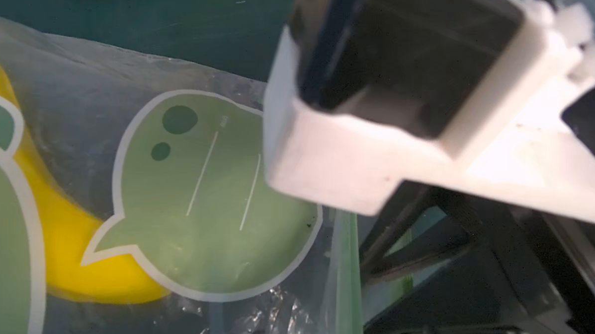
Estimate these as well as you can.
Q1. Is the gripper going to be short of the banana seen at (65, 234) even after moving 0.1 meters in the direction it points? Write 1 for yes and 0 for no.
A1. 0

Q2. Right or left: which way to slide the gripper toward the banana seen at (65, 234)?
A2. I'd say left.

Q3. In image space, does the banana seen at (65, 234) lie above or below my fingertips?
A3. The banana seen at (65, 234) appears above the fingertips in the photo.

